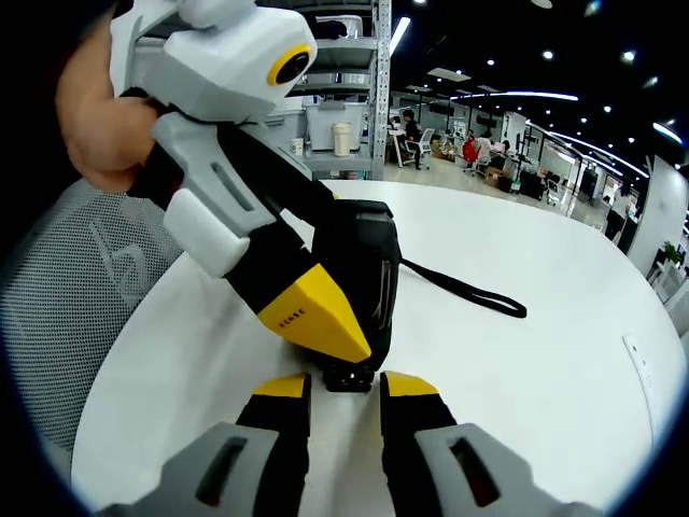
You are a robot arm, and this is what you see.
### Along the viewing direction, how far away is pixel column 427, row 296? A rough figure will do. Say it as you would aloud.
one hundred ninety millimetres

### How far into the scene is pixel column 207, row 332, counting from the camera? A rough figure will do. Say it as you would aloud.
one hundred forty-eight millimetres

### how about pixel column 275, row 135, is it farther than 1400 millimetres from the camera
nope

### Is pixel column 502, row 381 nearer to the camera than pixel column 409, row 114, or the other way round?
pixel column 502, row 381

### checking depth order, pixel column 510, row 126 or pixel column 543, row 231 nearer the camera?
pixel column 543, row 231

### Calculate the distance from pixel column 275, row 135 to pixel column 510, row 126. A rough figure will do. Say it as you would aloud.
five thousand eight hundred fifty-nine millimetres

